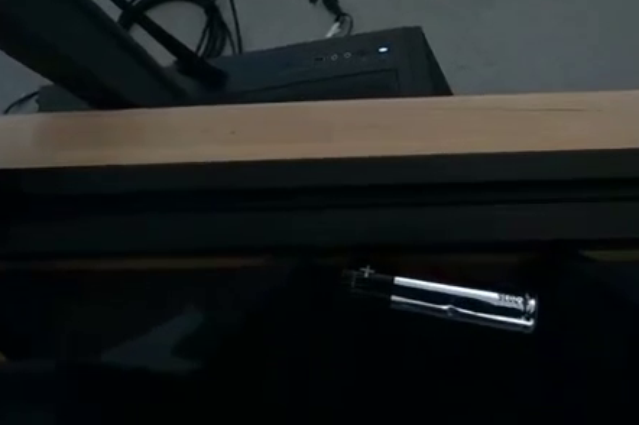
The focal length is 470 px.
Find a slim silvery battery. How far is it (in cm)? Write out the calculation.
Pixel: (445, 301)
Endpoints: (346, 284), (537, 315)
Apparent size = sqrt((537 - 346)^2 + (315 - 284)^2) = 193 px
Real size: about 4.4 cm
Depth = focal length * real size / apparent size = 470 * 4.4 / 193 = 10.7 cm
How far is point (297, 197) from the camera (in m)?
0.107
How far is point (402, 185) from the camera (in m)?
0.105
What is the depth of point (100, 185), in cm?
10.7
